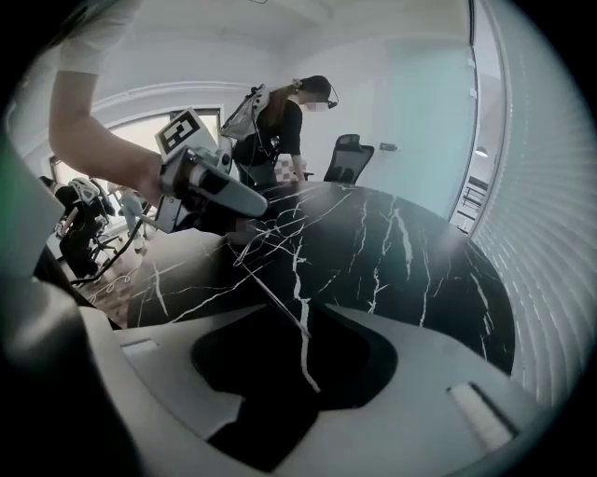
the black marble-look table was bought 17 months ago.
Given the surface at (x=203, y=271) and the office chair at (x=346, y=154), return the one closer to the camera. The surface at (x=203, y=271), it seems.
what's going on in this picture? a fisheye view of an office-like room with a black, white-veined table, an arm with a gripper-like device reaching over it, and a person in dark clothes leaning on the far side.
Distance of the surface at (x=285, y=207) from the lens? Roughly 35 centimetres.
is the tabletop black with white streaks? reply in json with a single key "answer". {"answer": "yes"}
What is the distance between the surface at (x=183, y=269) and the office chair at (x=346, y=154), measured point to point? Roughly 169 centimetres in a straight line.
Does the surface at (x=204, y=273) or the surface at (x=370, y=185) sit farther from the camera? The surface at (x=370, y=185) is further away.
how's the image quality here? it's a bit soft and hazy, with strong fisheye distortion and dark corners.
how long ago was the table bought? 17 months ago
